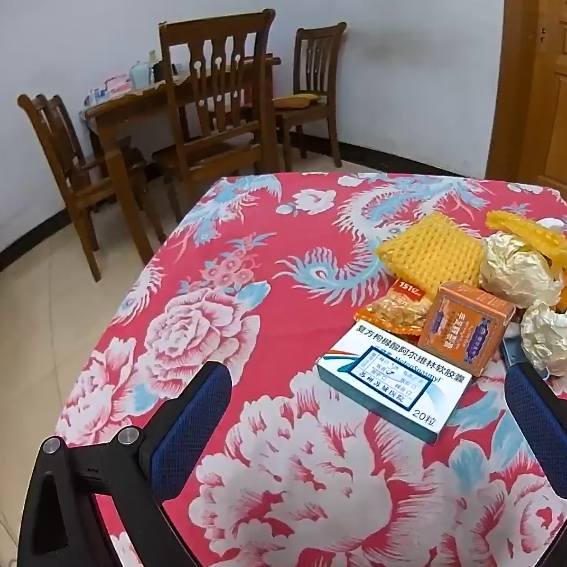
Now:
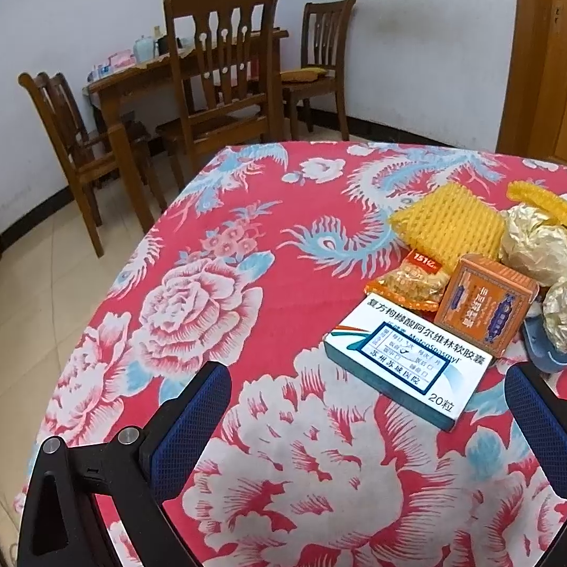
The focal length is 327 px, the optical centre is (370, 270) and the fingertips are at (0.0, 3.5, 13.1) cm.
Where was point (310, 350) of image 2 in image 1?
[305, 373]
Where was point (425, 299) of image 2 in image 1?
[410, 324]
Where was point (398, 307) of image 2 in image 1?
[385, 332]
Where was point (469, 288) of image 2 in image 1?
[448, 314]
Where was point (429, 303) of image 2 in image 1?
[414, 327]
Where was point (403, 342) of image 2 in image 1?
[389, 364]
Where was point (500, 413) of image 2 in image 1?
[481, 427]
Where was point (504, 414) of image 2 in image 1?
[485, 428]
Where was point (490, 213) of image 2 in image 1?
[471, 242]
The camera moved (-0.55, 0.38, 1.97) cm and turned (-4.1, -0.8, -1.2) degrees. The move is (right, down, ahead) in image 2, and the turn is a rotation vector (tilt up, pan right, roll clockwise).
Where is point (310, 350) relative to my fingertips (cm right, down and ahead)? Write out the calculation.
Match in image 1: (305, 373)
Lens distortion: small
Corrected for the turn = (305, 373) rotated by (4.1, 0.8, 1.2) degrees = (309, 346)
Parallax in y = 346 − 350 = -4 px, too small to triangulate
Depth by eye ≈ 20.6 cm
Right of the camera ≈ -3.9 cm
Down from the camera ≈ 5.2 cm
Offset = (right, down, depth) − fingertips = (-3.9, 5.2, 20.6) − (0.0, 3.5, 13.1) = (-3.9, 1.7, 7.5) cm
Between the fingers? no
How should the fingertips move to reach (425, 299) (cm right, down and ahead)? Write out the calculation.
Match in image 1: (410, 324)
Lens distortion: small
Corrected for the turn = (410, 324) rotated by (4.1, 0.8, 1.2) degrees = (413, 301)
Parallax in x = 413 − 425 = -12 px
Pixels from centre = 413 − 370 = 43 px
Depth = (focal length × move right − pixels from centre × move ahead) ÷ parallax = (327 × (-0.55) − 43 × 1.97) ÷ (-12) = (-179.85 − 84.71) ÷ (-12) = -264.56 ÷ (-12) = 22.0 cm
Right of the camera = (x − centre x) × depth ÷ focal length = (425 − 370) × 22.0 ÷ 327 = 3.7 cm
Down from the camera = (y − centre y) × depth ÷ focal length = (299 − 270) × 22.0 ÷ 327 = 2.0 cm
Offset = (right, down, depth) − fingertips = (3.7, 2.0, 22.0) − (0.0, 3.5, 13.1) = (3.7, -1.5, 8.9) cm
Between the fingers? no
